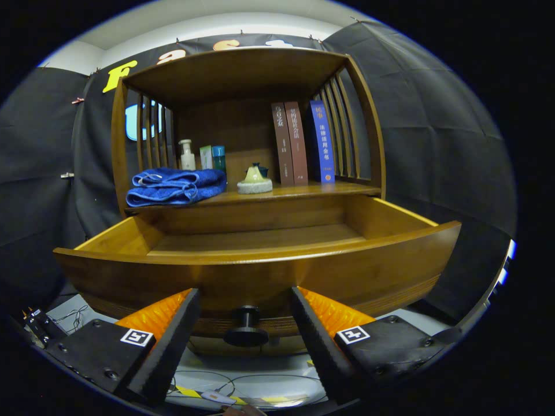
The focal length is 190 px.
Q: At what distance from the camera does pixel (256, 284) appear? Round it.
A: I'd estimate 13 cm.
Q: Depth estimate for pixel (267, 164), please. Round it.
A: About 65 cm from the camera.
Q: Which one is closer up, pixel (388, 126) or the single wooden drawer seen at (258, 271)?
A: The nearer one is the single wooden drawer seen at (258, 271).
